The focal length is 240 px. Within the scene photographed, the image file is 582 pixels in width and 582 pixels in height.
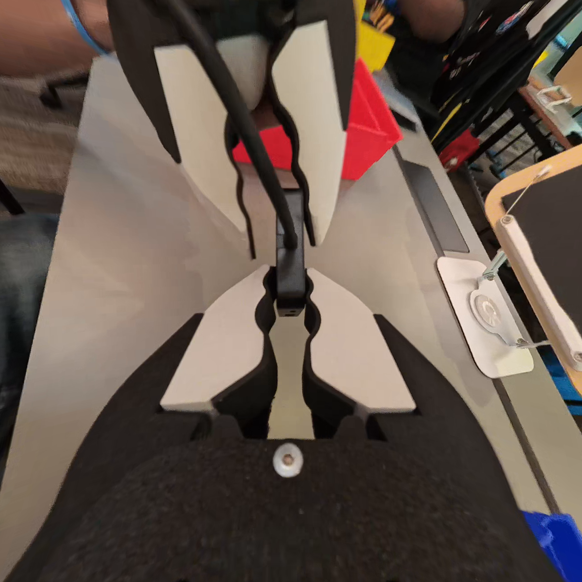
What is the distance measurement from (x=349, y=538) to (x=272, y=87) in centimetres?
14.6

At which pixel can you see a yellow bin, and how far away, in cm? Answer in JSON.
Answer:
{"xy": [374, 44], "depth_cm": 68.8}

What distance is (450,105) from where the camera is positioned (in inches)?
43.84

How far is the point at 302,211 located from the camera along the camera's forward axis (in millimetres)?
117

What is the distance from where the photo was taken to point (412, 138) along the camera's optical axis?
2.173 ft

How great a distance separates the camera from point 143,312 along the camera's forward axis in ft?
0.804

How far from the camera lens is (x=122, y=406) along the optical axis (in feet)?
0.202

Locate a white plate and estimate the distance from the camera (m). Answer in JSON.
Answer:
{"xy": [485, 318], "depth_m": 0.444}

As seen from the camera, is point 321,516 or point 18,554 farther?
point 18,554

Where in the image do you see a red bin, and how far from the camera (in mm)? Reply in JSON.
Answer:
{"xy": [368, 132], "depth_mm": 365}

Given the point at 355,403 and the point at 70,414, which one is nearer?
the point at 355,403

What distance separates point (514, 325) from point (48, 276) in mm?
713

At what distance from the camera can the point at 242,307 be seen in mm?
96

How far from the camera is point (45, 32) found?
189mm

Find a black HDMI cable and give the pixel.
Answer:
(252,132)

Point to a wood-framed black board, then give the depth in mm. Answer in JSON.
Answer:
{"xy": [551, 236], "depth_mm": 321}

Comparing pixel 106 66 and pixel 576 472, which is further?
pixel 576 472

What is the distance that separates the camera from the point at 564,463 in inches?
15.07

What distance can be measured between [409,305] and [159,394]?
0.403m

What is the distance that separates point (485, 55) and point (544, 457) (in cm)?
142.8

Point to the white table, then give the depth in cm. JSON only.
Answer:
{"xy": [126, 220], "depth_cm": 27.5}

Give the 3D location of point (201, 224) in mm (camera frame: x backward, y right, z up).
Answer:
(-310, -114, 84)

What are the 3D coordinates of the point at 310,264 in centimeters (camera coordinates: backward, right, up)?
(-35.2, 2.8, 3.8)
